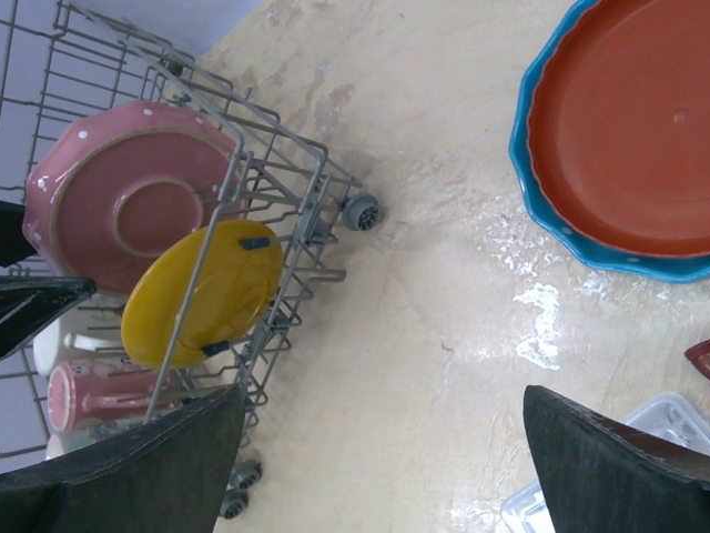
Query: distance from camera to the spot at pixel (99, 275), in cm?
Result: Approximately 43.8cm.
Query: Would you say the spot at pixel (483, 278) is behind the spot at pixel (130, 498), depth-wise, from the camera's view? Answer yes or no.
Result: Yes.
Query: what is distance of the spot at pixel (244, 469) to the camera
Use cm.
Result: 54.2cm from the camera.
